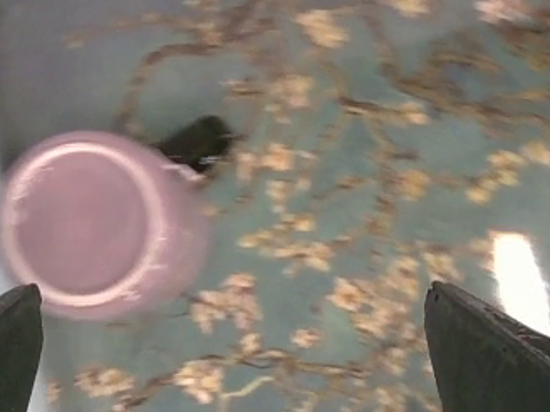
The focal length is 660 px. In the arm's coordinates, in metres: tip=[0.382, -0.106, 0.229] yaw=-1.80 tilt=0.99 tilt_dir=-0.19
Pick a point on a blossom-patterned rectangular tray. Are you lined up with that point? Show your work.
Blossom-patterned rectangular tray: at (478, 57)
Where the gripper would land if lowered vertically: (260, 297)
Offset right in the picture ≈ 0.121 m
Offset up in the picture ≈ 0.131 m
Picture right, in the arm's axes = (cos(yaw), sin(yaw)) = (cos(-1.80), sin(-1.80)) = (-0.227, -0.974)
Picture up, in the arm's axes = (-sin(yaw), cos(yaw)) = (0.974, -0.227)
Move = offset right × picture right + offset up × picture up = 0.121 × (-0.227, -0.974) + 0.131 × (0.974, -0.227) = (0.100, -0.148) m
Goal = tip + move = (0.382, -0.106) + (0.100, -0.148) = (0.482, -0.254) m
Length of the move = √(0.100² + (-0.148)²) = 0.179 m
Lined up (within 0.02 m)? 0.179 ≥ 0.02, so no
